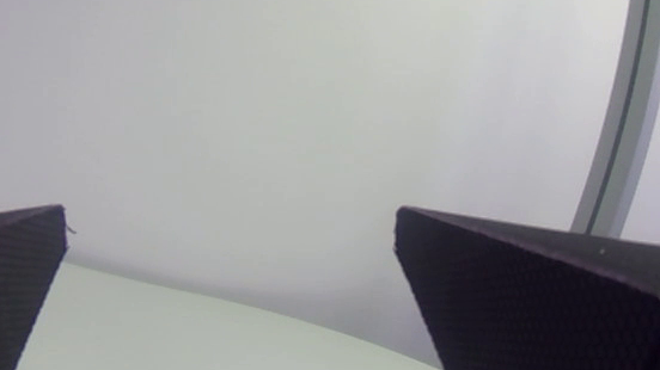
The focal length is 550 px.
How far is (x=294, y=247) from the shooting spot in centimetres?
78.3

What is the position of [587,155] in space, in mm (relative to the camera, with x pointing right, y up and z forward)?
(461, 32, 900)

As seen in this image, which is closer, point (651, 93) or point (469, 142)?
point (651, 93)

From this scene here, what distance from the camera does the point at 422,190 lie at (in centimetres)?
81.6

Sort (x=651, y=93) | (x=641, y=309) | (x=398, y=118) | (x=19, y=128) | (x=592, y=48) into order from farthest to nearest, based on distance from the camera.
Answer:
(x=592, y=48), (x=398, y=118), (x=19, y=128), (x=651, y=93), (x=641, y=309)

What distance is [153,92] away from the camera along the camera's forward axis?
26.28 inches

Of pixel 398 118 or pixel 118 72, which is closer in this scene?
pixel 118 72

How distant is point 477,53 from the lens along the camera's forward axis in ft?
2.573

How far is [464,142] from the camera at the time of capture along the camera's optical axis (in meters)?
0.816

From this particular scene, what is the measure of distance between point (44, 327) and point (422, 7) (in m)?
0.635

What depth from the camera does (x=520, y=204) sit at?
2.889ft

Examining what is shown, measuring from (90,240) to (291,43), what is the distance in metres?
0.383

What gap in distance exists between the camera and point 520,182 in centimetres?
86.8

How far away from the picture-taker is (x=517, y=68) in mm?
812

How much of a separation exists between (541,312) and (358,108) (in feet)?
2.266

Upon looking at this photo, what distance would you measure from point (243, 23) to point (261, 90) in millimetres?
91

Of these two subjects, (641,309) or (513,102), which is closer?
(641,309)

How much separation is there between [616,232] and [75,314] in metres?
0.645

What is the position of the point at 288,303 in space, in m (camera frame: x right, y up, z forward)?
(-0.057, -0.179, 0.807)

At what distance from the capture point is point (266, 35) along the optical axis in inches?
27.09

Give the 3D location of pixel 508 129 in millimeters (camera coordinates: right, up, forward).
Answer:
(284, 78, 834)

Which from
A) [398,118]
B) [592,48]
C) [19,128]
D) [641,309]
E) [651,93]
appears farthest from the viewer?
[592,48]

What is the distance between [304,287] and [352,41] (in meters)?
0.361
